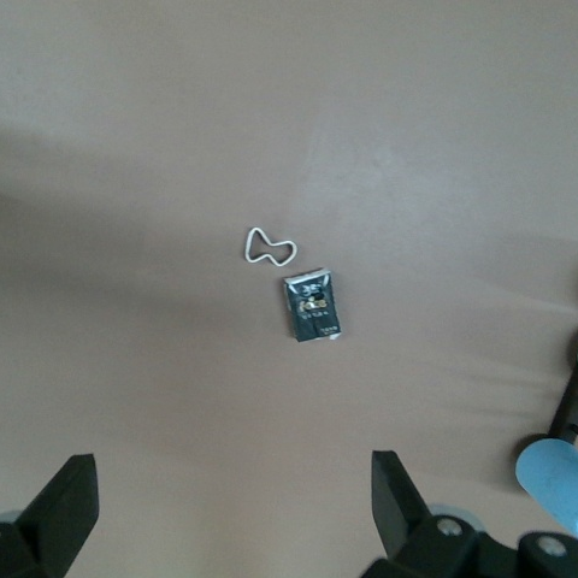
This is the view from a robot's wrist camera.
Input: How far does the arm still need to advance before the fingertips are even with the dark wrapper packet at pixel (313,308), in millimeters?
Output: About 362 mm, forward only.
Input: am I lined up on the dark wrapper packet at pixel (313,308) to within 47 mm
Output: Nope.
